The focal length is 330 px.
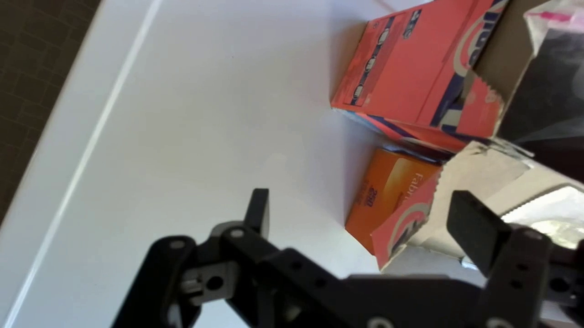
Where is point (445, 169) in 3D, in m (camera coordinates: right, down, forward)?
(0.080, 0.002, 0.178)

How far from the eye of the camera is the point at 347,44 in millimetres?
357

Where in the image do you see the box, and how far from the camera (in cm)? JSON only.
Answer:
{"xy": [419, 64], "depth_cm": 24.5}

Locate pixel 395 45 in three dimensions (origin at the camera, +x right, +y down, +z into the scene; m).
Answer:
(0.087, -0.103, 0.287)

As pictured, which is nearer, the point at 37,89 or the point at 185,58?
the point at 185,58

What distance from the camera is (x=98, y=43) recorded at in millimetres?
287

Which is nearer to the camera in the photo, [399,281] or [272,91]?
[399,281]

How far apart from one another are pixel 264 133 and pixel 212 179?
7.3 cm

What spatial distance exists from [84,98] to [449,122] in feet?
0.96

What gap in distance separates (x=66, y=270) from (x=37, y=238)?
1.62 inches

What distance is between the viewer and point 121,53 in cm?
29.5

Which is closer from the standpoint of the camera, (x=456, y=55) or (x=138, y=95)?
(x=456, y=55)

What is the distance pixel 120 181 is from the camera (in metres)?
0.32

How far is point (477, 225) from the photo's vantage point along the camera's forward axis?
0.441 ft

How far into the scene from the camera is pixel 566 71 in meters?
0.17

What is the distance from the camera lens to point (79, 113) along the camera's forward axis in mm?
296

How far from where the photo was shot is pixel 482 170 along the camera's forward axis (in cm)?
17.6

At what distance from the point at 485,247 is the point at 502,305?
6.1 cm
